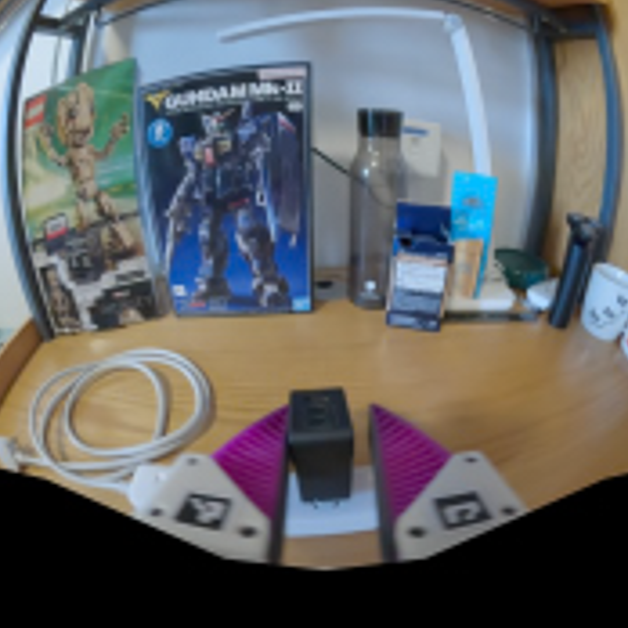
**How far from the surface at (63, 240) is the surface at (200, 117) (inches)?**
9.7 in

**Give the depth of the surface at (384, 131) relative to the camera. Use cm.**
31.0 cm

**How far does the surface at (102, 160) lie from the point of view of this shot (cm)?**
28.8 cm

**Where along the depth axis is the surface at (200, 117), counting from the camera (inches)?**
10.4 in

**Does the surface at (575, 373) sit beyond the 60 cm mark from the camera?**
No

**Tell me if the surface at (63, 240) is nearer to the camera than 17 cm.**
No

